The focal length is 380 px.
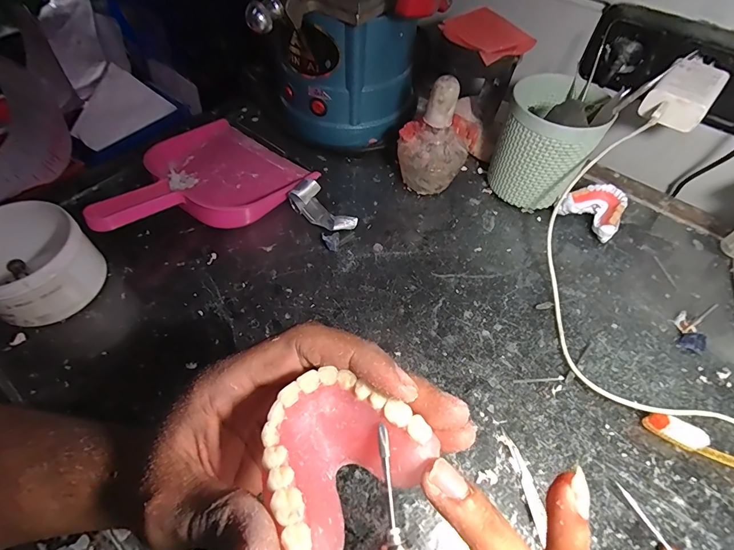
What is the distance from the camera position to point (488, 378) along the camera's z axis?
1.039 ft

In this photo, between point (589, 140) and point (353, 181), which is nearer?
point (589, 140)

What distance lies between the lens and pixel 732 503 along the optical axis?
27.0 cm

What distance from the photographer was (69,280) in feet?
1.022

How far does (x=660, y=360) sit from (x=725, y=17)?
323 millimetres

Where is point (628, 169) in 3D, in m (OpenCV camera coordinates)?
(0.333, -0.134, 0.485)

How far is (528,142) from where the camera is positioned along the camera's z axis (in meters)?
0.365

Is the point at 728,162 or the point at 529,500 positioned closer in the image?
the point at 529,500

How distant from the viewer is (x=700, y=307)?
1.190ft

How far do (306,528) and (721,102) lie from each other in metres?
0.523

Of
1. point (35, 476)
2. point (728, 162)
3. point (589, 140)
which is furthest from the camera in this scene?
point (728, 162)

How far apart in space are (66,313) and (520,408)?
1.281 feet

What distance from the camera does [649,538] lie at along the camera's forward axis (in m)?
0.255

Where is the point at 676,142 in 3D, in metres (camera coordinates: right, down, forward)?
(0.357, -0.153, 0.441)

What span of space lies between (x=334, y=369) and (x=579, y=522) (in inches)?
3.67

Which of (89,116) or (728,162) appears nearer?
(728,162)

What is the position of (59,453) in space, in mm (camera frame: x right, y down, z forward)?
(-159, 92, 197)

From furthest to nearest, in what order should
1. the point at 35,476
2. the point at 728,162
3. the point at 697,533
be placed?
the point at 728,162, the point at 697,533, the point at 35,476

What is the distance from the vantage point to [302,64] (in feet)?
1.363

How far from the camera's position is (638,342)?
34.2 cm

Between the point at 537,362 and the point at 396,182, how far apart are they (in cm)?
24.7

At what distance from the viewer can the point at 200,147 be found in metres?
0.468

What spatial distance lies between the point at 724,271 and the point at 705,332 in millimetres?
95
